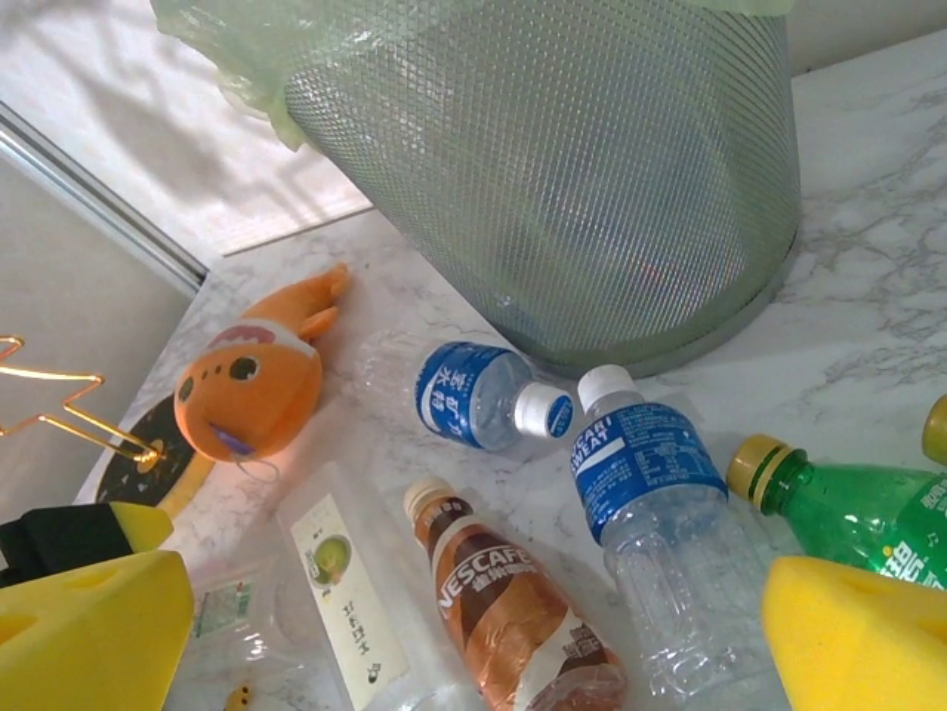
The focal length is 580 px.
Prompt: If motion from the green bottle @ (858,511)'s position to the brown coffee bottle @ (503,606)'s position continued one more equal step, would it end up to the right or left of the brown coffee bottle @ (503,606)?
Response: left

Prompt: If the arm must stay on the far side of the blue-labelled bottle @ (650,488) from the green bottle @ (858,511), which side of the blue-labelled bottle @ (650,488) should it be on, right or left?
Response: left

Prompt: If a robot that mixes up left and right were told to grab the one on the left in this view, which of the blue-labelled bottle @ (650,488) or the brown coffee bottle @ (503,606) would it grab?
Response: the blue-labelled bottle

